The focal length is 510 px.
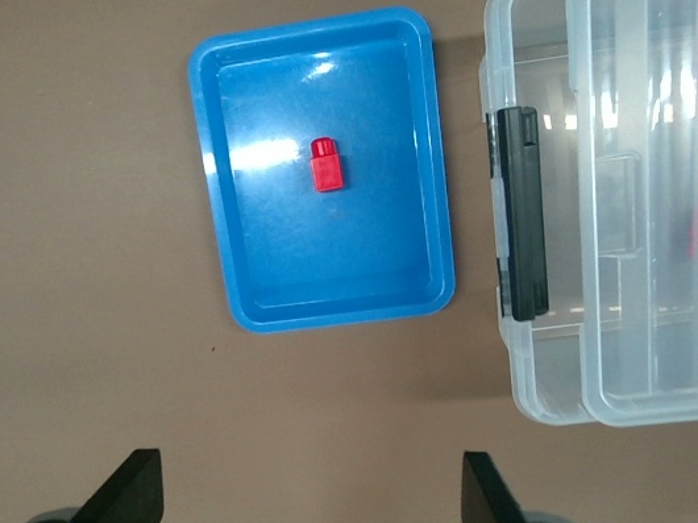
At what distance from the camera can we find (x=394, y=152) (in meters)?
0.593

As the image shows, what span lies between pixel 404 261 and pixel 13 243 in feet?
1.577

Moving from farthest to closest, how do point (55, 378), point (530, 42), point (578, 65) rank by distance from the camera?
point (55, 378) → point (530, 42) → point (578, 65)

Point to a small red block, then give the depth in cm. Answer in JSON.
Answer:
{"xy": [327, 165], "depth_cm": 56.8}

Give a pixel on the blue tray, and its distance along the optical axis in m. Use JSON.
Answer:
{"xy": [261, 257], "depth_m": 0.617}

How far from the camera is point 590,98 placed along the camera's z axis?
0.416m

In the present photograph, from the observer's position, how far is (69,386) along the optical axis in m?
0.649

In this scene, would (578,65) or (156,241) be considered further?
(156,241)

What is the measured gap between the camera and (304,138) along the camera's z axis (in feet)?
1.951

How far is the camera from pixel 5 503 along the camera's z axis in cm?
67.9

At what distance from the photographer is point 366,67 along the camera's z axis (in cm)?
58.0

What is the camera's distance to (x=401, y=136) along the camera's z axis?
0.590 metres

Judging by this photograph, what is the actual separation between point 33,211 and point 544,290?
58.5cm

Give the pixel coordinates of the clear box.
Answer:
(537,376)

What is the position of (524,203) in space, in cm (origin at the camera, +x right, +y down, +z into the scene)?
(14.5, -4.8, 42.6)

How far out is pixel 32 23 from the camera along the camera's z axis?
0.584 metres

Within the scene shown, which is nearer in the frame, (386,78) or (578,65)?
(578,65)

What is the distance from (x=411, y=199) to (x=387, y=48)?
0.551ft

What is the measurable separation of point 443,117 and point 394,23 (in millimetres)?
112

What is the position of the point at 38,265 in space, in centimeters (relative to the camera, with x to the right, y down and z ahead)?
(-38.5, 0.5, 62.6)
